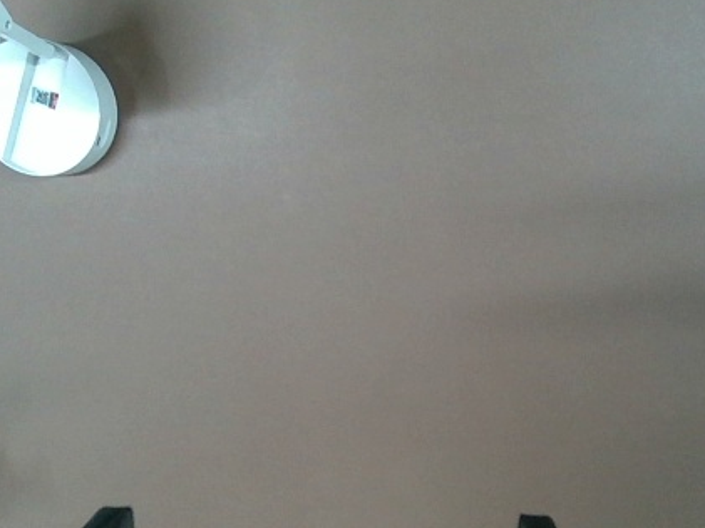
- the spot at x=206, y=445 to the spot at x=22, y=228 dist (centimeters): 27.7
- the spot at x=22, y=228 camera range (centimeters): 63.3
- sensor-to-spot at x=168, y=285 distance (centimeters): 63.1
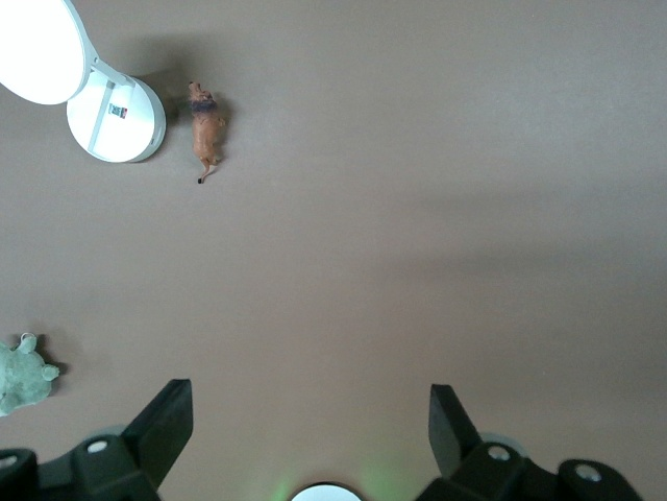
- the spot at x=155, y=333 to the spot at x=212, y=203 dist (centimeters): 23.0
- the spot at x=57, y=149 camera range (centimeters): 57.3
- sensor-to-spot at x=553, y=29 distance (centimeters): 53.5
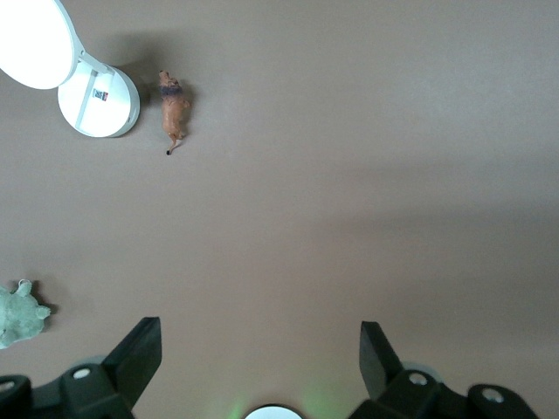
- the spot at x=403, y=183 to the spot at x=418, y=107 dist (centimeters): 13.0
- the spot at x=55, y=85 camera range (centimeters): 38.1
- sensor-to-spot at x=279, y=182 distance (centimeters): 59.7
